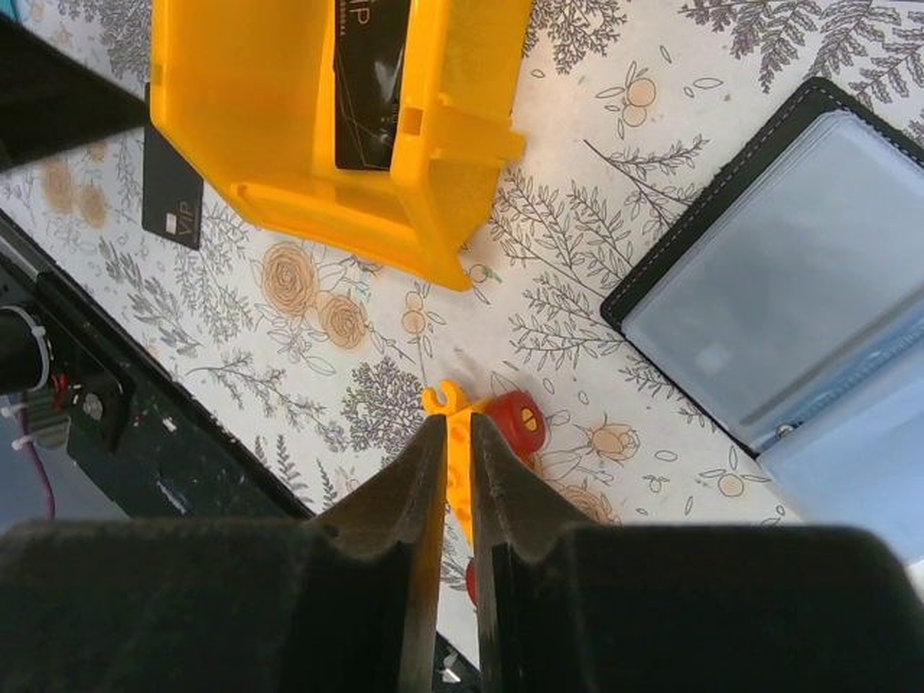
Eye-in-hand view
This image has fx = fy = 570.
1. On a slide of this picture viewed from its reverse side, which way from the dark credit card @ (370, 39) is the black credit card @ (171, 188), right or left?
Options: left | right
right
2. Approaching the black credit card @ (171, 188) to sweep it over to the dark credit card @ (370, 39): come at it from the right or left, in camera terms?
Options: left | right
left
